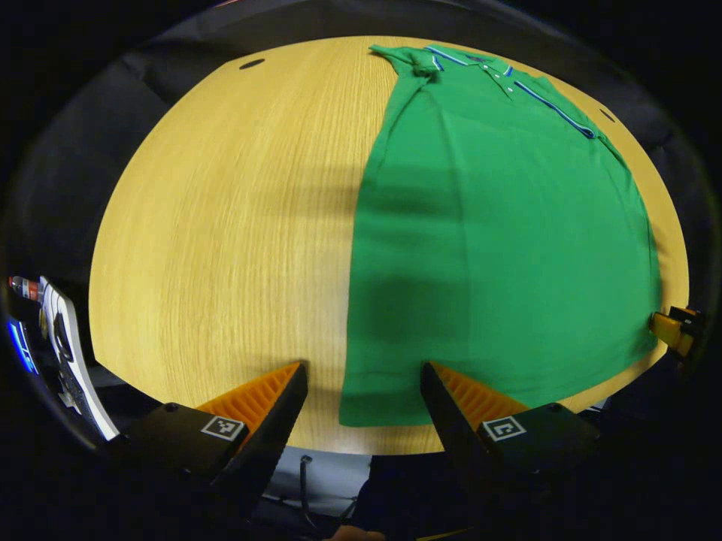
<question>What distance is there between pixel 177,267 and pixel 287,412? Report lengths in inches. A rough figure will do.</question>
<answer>roughly 6 in</answer>
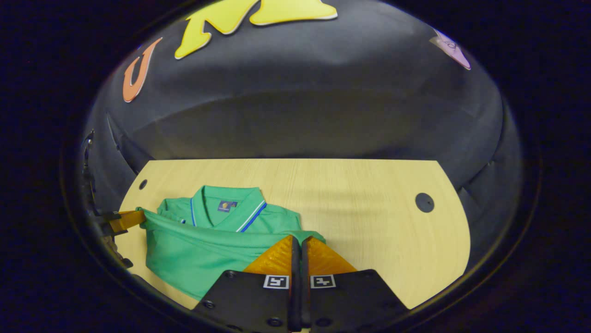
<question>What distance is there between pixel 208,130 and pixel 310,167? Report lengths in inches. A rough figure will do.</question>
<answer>roughly 11 in</answer>
